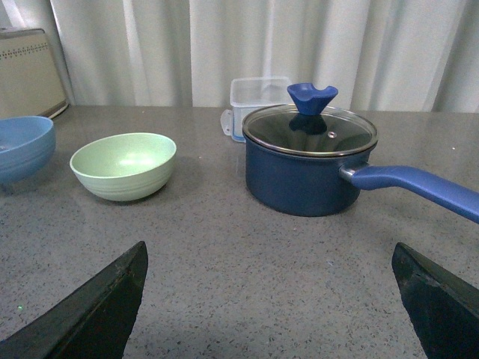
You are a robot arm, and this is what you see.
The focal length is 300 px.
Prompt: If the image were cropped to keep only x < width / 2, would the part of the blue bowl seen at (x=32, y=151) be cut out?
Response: no

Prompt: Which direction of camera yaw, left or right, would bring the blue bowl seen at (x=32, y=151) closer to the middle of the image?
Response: left

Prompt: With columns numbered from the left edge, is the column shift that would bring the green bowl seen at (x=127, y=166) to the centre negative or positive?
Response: positive

